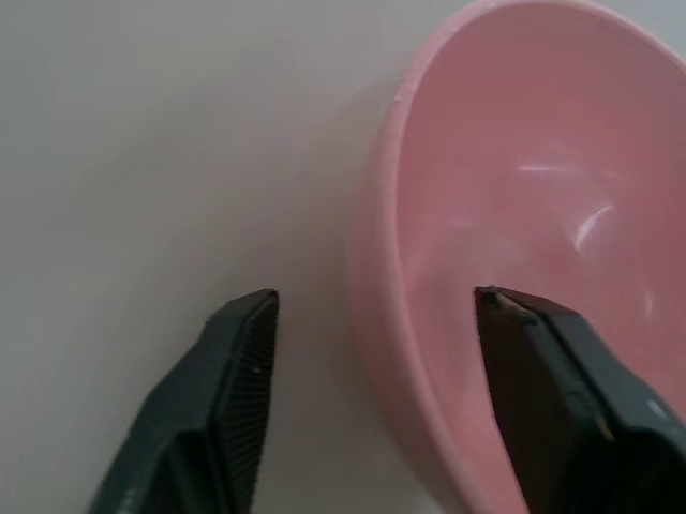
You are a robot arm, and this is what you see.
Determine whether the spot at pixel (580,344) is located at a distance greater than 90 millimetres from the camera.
No.
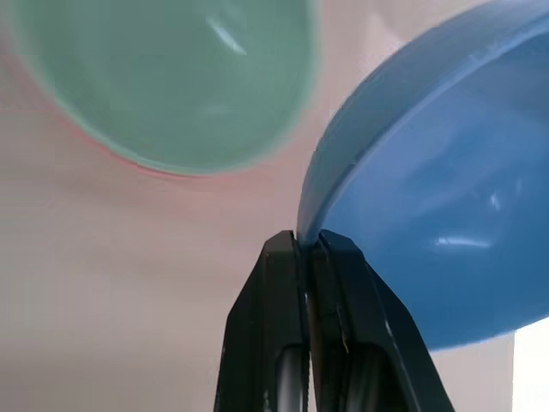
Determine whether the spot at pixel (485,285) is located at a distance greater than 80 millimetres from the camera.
Yes.
